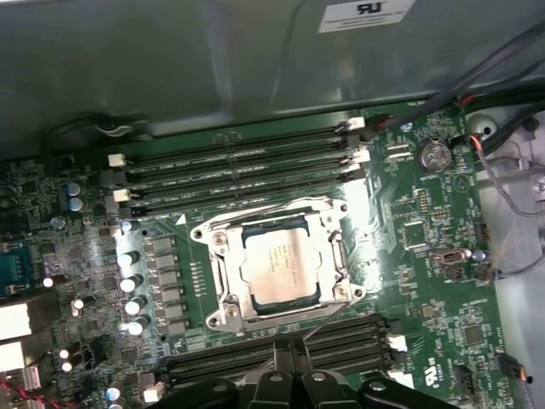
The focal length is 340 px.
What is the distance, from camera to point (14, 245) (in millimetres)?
198

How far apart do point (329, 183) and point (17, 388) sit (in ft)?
0.67

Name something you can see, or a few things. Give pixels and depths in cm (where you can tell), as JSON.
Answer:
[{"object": "thin wire lever", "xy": [328, 318]}, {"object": "cpu cover", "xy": [336, 256], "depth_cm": 21.3}]

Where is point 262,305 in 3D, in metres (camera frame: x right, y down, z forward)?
(-0.006, 0.060, 0.209)

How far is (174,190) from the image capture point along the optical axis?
0.683 feet

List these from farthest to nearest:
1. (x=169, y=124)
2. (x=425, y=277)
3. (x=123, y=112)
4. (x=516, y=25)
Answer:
(x=425, y=277)
(x=169, y=124)
(x=123, y=112)
(x=516, y=25)

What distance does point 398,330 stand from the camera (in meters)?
0.20

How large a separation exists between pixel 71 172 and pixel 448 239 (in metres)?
0.25

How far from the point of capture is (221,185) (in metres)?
0.21

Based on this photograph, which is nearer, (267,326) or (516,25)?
(516,25)

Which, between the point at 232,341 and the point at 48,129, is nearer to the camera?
the point at 48,129

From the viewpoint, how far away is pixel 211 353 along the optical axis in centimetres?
20.7

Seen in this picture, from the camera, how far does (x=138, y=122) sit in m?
0.19

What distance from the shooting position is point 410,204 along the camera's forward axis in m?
0.22

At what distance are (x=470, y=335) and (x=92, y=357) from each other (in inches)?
9.52

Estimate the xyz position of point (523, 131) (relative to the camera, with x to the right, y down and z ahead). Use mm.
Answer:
(189, -58, 251)

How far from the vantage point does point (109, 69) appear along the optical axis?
126 millimetres

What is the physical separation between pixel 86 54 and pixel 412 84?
0.559 ft
